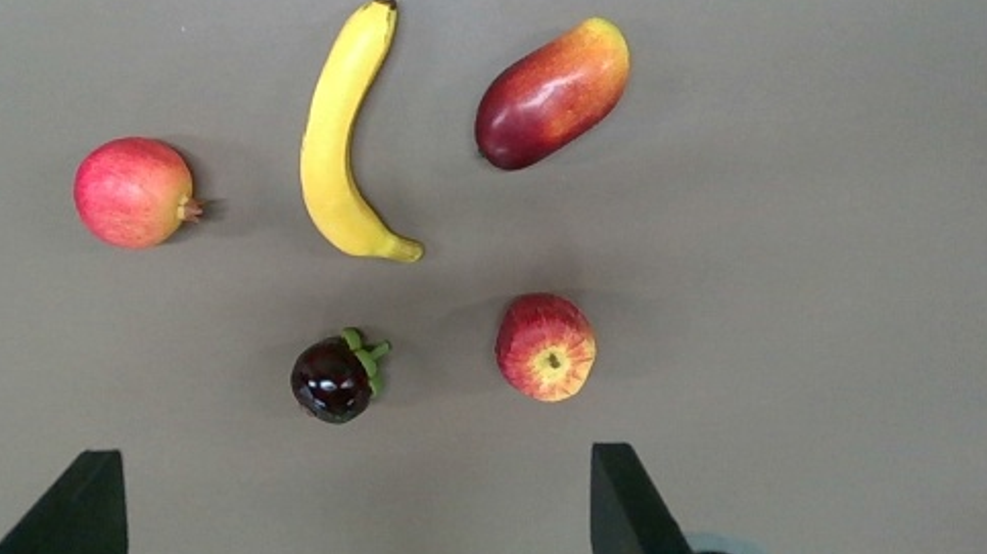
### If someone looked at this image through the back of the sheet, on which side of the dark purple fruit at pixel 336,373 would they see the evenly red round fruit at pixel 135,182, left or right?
Right

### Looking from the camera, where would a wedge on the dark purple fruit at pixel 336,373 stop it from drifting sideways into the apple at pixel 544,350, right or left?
Right

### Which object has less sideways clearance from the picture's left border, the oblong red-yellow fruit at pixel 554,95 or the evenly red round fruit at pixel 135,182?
The evenly red round fruit

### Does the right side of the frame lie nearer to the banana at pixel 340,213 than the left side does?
No

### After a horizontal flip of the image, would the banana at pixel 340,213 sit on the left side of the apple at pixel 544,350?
No

